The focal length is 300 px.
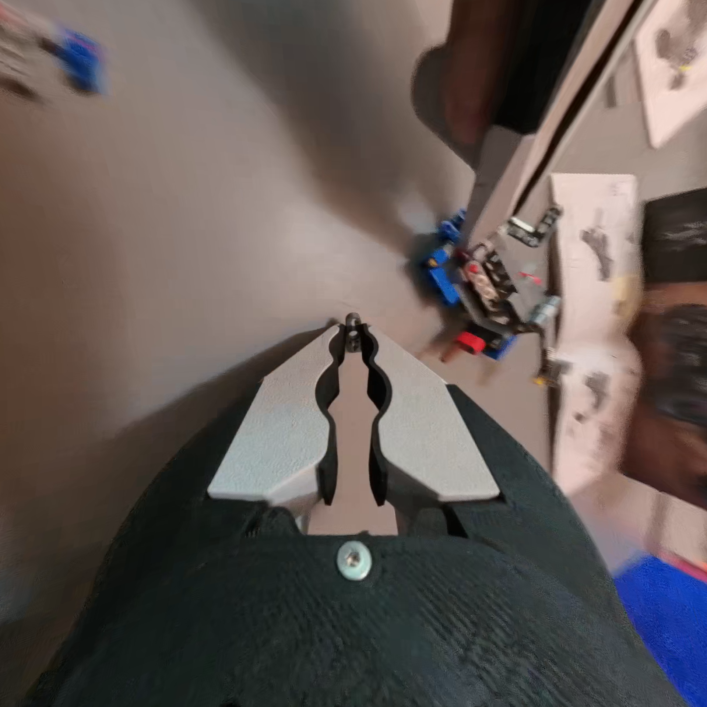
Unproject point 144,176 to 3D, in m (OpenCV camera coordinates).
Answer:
(-0.083, -0.071, 0.119)

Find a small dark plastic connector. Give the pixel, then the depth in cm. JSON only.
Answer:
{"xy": [352, 333], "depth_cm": 14.7}

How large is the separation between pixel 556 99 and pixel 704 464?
322 mm

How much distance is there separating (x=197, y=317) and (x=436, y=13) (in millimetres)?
201

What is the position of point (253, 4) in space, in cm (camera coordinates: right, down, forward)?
(-4.2, -14.5, 12.4)

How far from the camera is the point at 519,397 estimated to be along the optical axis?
231mm

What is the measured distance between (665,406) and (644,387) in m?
0.021

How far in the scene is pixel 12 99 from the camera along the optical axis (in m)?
0.101

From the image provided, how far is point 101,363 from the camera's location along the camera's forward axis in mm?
123

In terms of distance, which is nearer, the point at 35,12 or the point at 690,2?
the point at 35,12

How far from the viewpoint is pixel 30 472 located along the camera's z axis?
0.119 m

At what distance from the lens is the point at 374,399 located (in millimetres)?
109

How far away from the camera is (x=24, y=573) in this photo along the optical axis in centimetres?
12.3

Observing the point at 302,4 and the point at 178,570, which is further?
the point at 302,4

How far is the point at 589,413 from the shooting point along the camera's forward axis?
25.9cm

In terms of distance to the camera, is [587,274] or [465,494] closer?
[465,494]

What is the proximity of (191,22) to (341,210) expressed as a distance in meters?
0.088

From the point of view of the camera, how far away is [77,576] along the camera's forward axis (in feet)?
0.430
